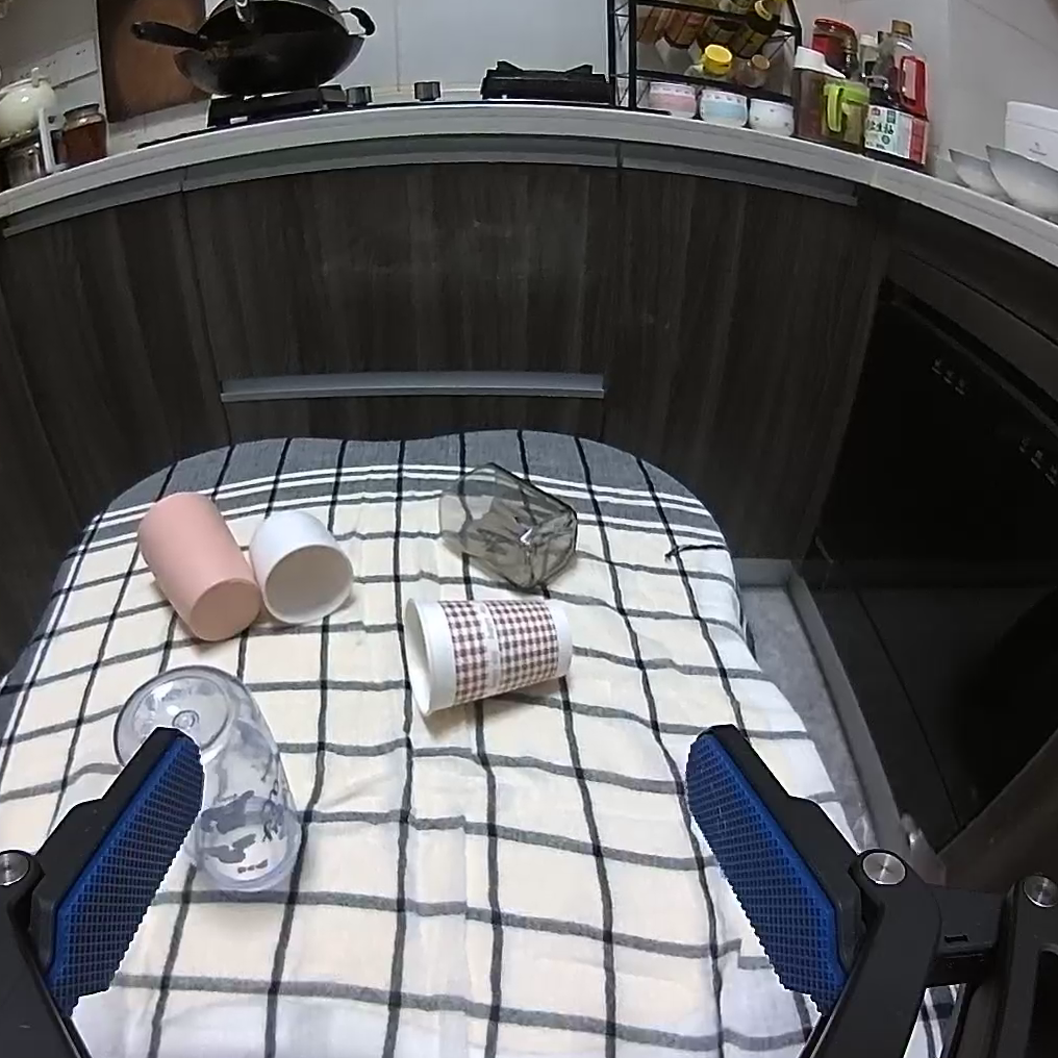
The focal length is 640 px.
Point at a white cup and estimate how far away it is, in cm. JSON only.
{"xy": [304, 576], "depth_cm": 44.5}
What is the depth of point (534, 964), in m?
0.269
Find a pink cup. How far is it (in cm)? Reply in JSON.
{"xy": [194, 557], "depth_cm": 43.5}
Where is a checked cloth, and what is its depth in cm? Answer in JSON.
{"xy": [506, 976], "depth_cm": 26.5}
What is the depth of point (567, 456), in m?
0.630
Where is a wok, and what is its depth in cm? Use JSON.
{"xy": [269, 40], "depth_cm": 72.1}
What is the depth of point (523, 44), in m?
1.002
